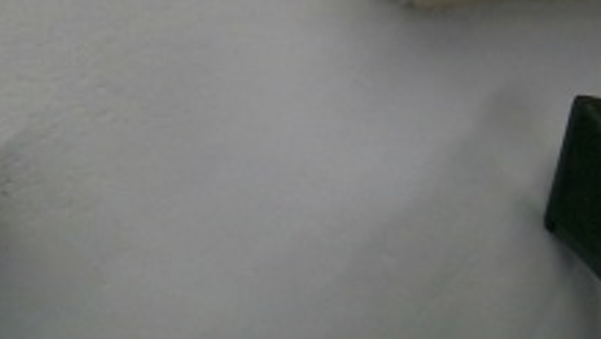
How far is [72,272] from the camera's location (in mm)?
92

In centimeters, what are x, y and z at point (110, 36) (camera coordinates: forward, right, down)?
(10.6, -3.5, -2.5)

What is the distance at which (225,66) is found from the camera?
0.108 metres

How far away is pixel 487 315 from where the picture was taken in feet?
0.327

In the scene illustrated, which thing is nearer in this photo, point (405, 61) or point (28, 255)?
point (28, 255)

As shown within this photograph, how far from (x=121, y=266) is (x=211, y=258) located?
1.4cm

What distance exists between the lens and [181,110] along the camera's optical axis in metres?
0.103

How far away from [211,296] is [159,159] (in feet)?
0.081

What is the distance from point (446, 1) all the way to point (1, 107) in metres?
0.085

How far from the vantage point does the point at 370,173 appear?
0.105 m

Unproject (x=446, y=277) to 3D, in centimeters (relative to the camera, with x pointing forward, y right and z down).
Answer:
(10.1, 2.3, 1.7)

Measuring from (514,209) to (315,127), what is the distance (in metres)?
0.036

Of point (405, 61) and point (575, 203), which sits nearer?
point (575, 203)

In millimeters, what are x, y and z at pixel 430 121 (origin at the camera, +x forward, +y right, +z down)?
(110, 23, -9)

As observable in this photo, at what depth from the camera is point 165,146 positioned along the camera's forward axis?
10.1cm

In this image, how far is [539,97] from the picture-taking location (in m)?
0.115

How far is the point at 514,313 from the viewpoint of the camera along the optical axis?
0.100m

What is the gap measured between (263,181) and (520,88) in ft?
0.170

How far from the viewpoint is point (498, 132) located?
0.111 metres

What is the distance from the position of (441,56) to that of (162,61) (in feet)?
0.172
